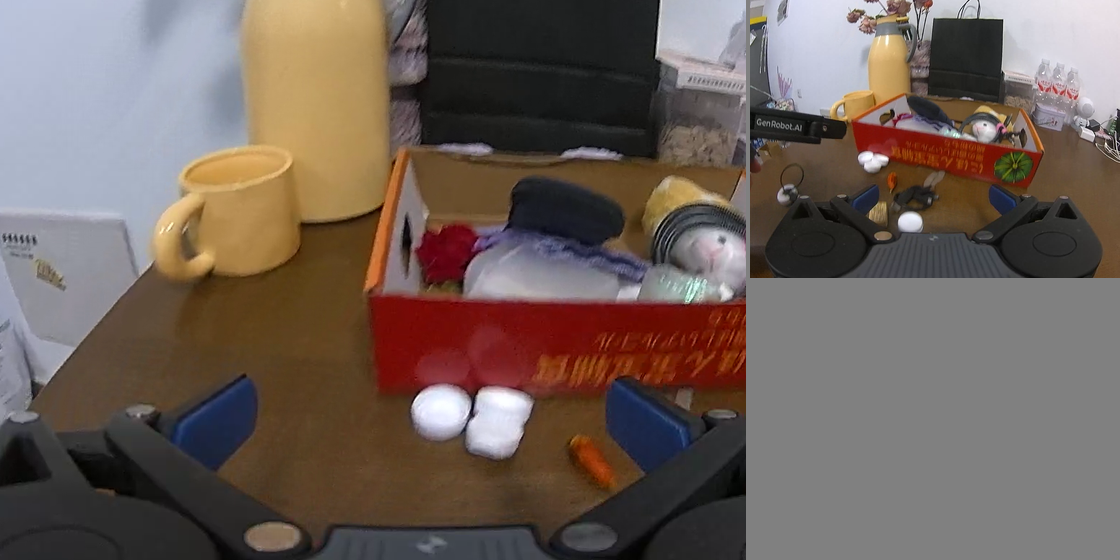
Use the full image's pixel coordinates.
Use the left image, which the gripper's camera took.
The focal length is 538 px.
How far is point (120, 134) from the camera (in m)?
0.766
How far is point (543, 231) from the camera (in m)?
0.337
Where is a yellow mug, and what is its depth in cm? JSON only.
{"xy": [231, 223], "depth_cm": 38.0}
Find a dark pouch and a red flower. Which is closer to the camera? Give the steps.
Dark pouch: pixel (566, 205), depth ≈ 30.8 cm
Red flower: pixel (447, 249), depth ≈ 38.4 cm
Compare the depths: 30.8 < 38.4
Closer to the camera: dark pouch
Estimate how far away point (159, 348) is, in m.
0.322
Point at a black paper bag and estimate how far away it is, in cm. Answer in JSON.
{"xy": [543, 20], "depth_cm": 53.3}
